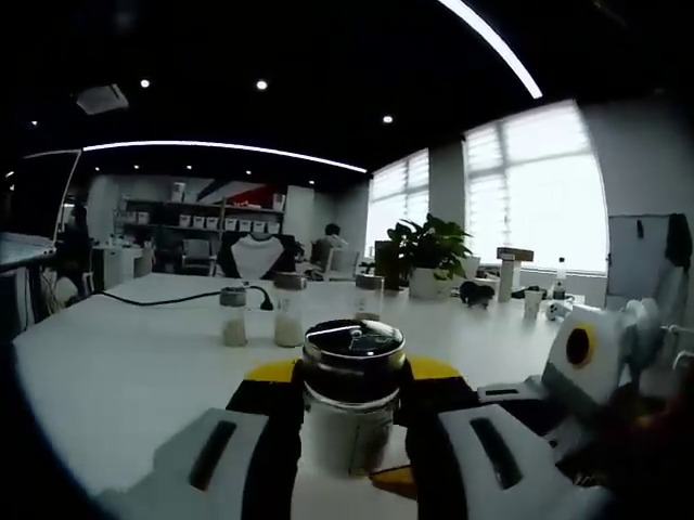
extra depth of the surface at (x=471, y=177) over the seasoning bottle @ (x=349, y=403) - 235.3 cm
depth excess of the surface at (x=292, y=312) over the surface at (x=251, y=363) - 7.8 cm
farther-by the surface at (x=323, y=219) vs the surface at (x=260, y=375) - 537.4 cm
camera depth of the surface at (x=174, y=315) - 36.4 cm
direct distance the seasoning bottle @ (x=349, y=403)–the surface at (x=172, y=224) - 393.7 cm
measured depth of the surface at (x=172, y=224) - 272.2 cm
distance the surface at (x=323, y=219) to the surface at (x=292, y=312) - 526.1 cm
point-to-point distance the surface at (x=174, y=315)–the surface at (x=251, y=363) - 26.5 cm
